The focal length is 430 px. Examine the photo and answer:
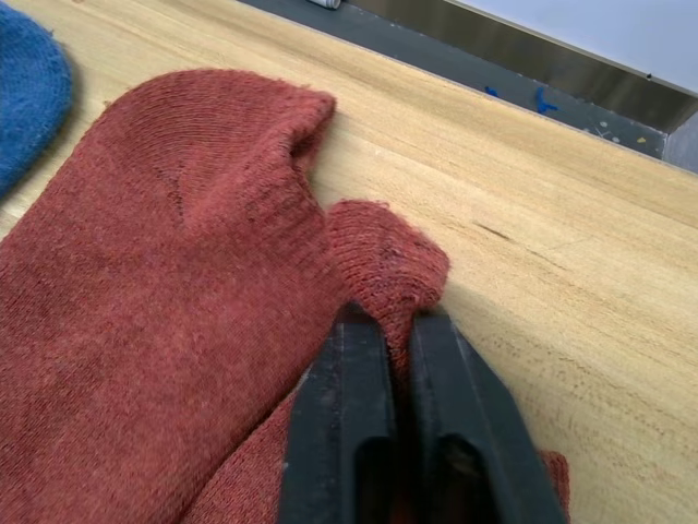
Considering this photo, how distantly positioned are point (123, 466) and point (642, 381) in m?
0.13

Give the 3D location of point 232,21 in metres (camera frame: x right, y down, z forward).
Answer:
(-0.053, -0.107, 0.193)

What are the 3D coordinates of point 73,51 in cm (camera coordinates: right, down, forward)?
(-12.1, -8.9, 18.4)

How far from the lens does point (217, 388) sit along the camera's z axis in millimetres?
91

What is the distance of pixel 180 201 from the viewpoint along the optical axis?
0.12 meters

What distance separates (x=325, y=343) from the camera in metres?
0.07

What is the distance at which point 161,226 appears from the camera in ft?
0.38

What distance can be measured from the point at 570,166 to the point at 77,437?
162 mm

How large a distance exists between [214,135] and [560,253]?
112 mm

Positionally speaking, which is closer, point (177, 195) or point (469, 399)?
point (469, 399)

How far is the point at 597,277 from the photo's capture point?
12.8 cm

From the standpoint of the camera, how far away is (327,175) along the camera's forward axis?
0.457 feet

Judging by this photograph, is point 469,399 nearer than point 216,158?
Yes

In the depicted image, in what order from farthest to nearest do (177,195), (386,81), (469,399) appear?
(386,81)
(177,195)
(469,399)

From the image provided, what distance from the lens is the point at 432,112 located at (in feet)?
0.53

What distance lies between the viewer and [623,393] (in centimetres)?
11.2

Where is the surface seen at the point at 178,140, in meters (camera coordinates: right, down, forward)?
(-0.053, -0.036, 0.131)

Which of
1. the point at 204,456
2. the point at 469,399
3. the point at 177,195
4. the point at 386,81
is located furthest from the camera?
the point at 386,81

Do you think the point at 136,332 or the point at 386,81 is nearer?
the point at 136,332

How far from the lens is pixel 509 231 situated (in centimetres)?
13.7

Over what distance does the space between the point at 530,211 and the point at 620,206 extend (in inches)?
1.18

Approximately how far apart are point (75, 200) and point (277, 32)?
11.5 centimetres

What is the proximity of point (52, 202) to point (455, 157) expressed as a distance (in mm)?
127
